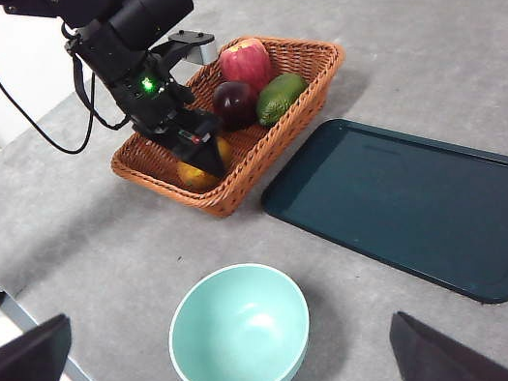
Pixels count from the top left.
What's the actual width across the dark red-purple fruit near (235, 100)? 55 millimetres
What's the end-to-end length of the green fruit near (280, 96)? 74 millimetres
How far do you reckon the red apple near (245, 58) is from the dark red-purple fruit near (235, 100)? 68 millimetres
ok so the dark red-purple fruit near (235, 100) and the dark flat plate near (398, 203), which one is further away from the camera in this shot The dark red-purple fruit
